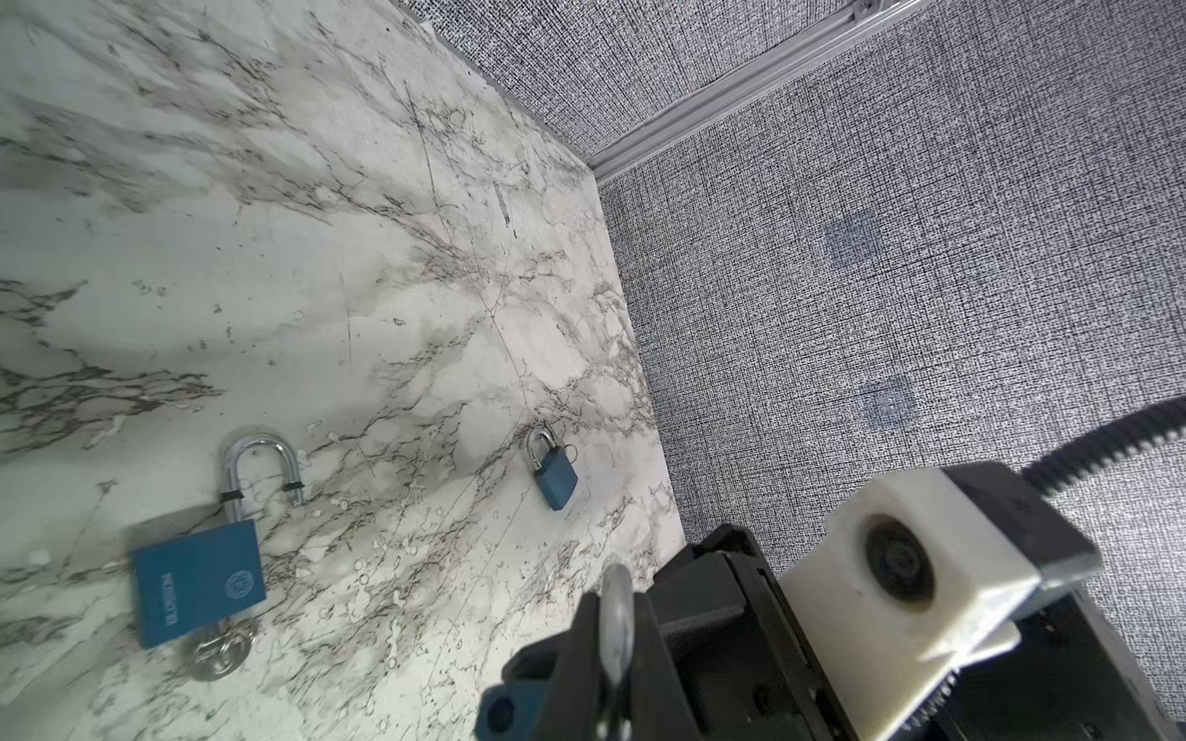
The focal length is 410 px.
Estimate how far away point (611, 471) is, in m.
0.513
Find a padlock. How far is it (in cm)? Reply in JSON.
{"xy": [553, 469], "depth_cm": 38.4}
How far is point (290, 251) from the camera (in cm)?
23.9
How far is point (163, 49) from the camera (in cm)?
20.9
